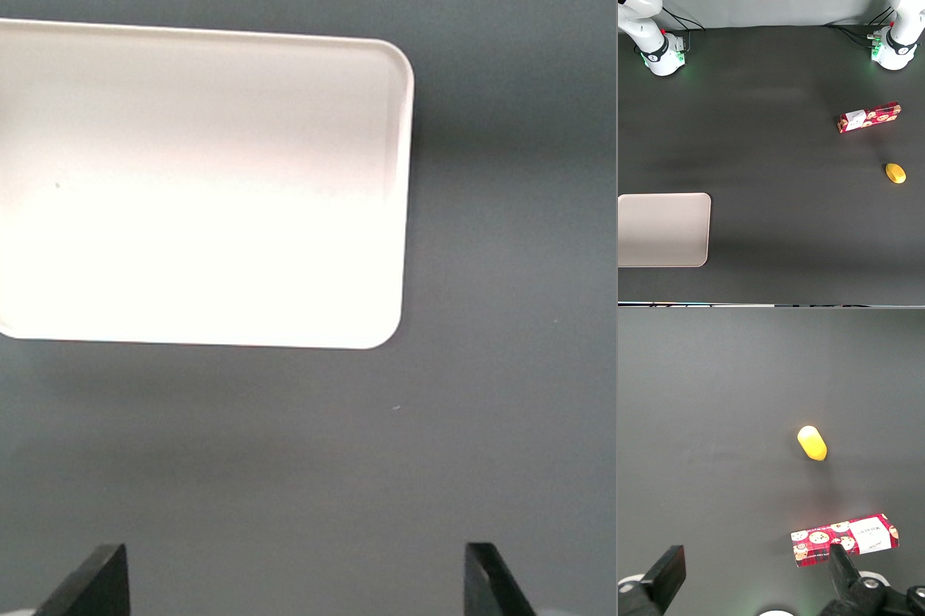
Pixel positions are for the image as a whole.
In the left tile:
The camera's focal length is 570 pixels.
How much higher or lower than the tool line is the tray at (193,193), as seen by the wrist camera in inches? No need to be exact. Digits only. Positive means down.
-6
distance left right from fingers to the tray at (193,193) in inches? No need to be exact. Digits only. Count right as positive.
-4
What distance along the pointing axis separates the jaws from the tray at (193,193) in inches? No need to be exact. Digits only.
14
